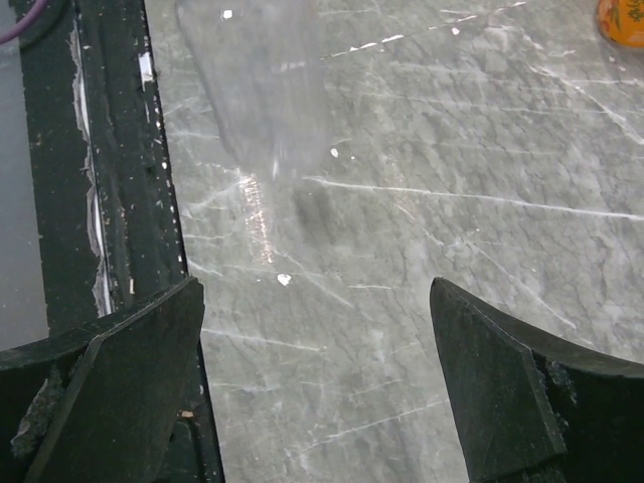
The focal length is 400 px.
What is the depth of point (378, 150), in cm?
31.1
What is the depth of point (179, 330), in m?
0.126
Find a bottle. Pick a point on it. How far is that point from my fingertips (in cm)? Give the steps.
Where the fingertips would meet: at (315, 288), depth ≈ 14.9 cm
Bottle: at (254, 47), depth ≈ 33.9 cm
Forward = object depth − fingertip depth = 33.9 − 14.9 = 19.0 cm
Right of the fingertips ≈ -6.0 cm
Down from the fingertips ≈ -18.4 cm
Straight-line distance = √(forward² + right² + down²) = √(19.0² + (-6.0)² + (-18.4)²) = 27.1 cm
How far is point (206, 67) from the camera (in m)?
0.340
